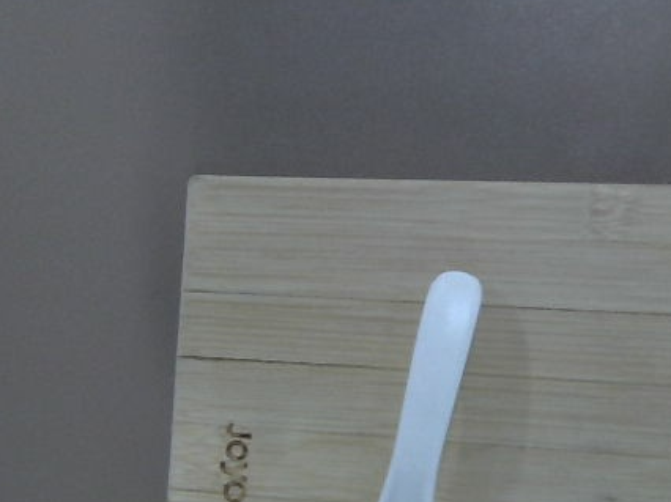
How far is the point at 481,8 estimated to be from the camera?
26.2 cm

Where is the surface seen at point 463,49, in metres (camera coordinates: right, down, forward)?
(0.046, -0.072, 0.262)

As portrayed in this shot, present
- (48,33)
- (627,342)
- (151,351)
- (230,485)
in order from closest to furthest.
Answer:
(627,342), (230,485), (151,351), (48,33)

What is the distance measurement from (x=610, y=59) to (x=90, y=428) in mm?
230

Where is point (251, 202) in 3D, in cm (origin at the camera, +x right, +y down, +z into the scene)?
(-2.9, -1.7, 25.5)

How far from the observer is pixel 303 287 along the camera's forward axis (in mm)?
247

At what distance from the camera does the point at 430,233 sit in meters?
0.24

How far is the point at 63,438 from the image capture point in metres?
0.28

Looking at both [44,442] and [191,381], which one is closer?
[191,381]

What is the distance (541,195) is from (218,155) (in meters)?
0.12

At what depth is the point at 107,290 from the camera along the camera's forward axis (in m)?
0.28

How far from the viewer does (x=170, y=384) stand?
270mm

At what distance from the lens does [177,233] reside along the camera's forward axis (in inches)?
10.89

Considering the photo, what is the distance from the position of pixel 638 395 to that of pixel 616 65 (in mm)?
114

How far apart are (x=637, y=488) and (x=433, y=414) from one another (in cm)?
6.8

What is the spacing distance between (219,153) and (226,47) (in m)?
0.04

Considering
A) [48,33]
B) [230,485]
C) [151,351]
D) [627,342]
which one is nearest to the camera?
[627,342]

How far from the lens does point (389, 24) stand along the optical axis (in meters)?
0.27

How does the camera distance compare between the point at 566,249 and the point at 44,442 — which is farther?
the point at 44,442

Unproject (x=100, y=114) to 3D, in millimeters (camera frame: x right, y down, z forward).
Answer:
(-89, -52, 288)

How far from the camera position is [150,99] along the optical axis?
11.20 inches

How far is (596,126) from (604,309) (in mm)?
66

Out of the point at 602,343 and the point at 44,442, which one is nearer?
the point at 602,343
